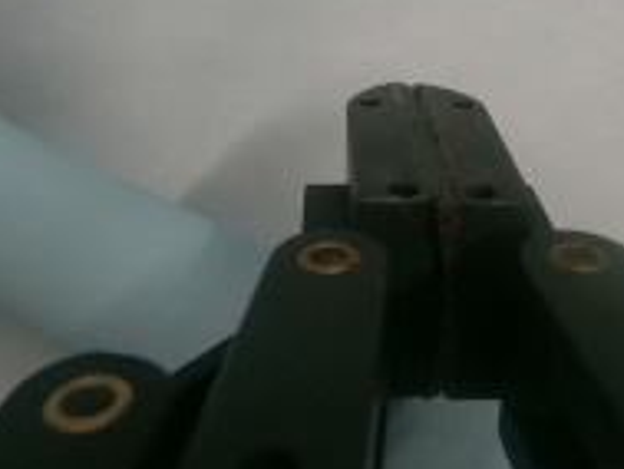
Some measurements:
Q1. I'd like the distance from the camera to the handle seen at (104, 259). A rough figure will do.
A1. 9 centimetres

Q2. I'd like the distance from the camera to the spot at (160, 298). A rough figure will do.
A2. 9 centimetres

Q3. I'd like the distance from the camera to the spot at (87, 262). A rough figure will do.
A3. 9 centimetres

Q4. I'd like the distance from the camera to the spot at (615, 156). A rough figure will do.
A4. 13 centimetres

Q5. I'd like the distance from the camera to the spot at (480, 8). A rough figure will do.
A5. 13 centimetres

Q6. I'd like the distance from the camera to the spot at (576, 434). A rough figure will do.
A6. 6 centimetres

